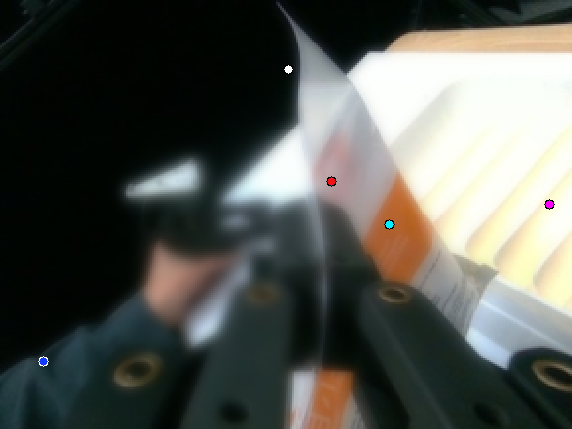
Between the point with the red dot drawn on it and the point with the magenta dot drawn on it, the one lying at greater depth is the point with the magenta dot drawn on it.
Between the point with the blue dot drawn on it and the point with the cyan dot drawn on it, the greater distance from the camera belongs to the point with the blue dot drawn on it.
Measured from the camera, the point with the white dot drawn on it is 124 cm away.
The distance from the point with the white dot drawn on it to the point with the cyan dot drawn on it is 119 cm.
